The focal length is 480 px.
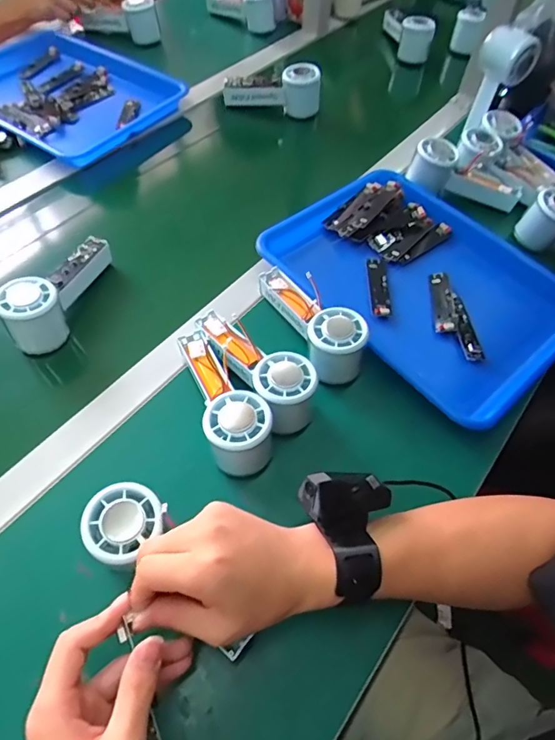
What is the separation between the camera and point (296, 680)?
365 mm

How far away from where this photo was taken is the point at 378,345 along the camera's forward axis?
19.24 inches

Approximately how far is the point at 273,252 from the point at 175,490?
290mm

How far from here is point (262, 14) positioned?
886 millimetres

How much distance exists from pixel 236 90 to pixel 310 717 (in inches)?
31.65

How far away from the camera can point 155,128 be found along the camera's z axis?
765mm

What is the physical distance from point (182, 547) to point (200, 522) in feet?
0.073

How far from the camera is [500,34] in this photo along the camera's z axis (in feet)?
2.084

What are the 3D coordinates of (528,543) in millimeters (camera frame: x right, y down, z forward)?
(183, 126, 353)

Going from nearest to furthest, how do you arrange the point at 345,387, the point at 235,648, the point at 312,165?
the point at 235,648 → the point at 345,387 → the point at 312,165

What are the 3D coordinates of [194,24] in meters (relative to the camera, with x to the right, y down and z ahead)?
(-0.166, -0.688, 0.964)

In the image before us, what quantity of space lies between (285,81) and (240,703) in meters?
0.783

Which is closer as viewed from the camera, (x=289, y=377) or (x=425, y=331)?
(x=289, y=377)

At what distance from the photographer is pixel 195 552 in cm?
30.4

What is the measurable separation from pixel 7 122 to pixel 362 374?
2.089ft

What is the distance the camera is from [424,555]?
1.155 feet

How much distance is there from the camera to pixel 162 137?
0.800 meters

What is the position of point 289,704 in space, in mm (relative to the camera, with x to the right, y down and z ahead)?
(9, 251, 363)

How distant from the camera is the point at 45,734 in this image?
27.2 centimetres

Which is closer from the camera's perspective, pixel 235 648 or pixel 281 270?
pixel 235 648

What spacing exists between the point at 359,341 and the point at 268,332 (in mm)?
131

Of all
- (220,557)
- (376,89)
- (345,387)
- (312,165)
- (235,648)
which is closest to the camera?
(220,557)
